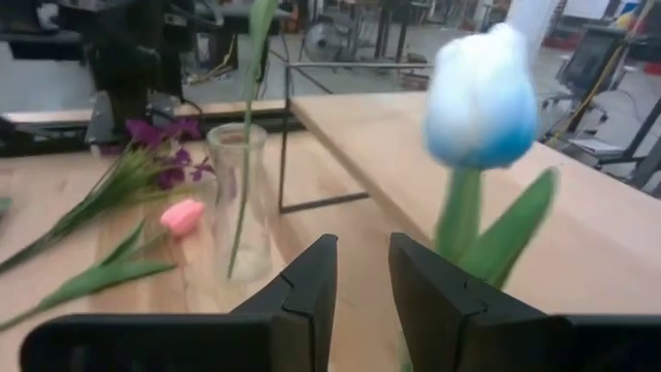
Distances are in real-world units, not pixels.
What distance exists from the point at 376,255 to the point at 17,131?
50.9 cm

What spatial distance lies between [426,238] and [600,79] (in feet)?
11.641

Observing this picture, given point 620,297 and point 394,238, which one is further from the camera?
point 620,297

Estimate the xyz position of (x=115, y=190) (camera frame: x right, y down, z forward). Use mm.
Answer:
(-254, 4, 390)

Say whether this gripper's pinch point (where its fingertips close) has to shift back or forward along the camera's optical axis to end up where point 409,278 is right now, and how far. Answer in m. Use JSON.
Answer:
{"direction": "back", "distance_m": 0.024}

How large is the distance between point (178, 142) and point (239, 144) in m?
0.333

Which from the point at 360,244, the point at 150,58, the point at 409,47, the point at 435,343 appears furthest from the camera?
the point at 409,47

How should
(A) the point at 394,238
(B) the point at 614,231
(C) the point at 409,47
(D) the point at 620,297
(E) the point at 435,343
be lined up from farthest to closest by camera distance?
(C) the point at 409,47 → (B) the point at 614,231 → (D) the point at 620,297 → (A) the point at 394,238 → (E) the point at 435,343

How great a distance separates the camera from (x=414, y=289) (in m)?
0.082

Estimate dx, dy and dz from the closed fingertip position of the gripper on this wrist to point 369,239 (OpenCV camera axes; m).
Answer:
(0.034, 0.043, 0.289)

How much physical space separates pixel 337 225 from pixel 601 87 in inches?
140.14

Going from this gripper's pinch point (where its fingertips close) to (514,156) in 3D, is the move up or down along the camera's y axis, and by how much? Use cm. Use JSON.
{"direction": "up", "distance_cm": 2.9}

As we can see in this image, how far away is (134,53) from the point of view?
0.458 meters

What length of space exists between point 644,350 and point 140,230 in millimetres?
413

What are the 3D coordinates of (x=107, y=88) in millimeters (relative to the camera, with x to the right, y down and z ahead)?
(-320, -142, 475)

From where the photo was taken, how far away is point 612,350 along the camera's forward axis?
3.6 centimetres

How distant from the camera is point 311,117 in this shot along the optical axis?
0.304m

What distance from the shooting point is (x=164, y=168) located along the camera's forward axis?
429mm

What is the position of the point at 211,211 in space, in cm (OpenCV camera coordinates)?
(-14.7, 2.9, 40.8)

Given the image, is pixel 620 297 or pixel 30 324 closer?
pixel 620 297

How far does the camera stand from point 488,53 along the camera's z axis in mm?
107

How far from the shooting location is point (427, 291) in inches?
2.93

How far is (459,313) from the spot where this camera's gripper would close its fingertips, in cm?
5.1

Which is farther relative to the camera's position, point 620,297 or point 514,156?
point 620,297

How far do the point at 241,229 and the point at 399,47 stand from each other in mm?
4962

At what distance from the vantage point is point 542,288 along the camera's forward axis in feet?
0.504

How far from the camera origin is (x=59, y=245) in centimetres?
33.6
